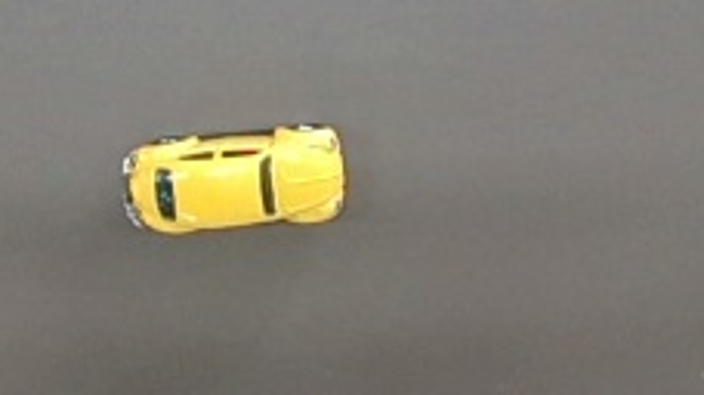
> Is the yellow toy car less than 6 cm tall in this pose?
yes
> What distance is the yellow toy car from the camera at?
58.3 cm
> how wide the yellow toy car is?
4.4 cm
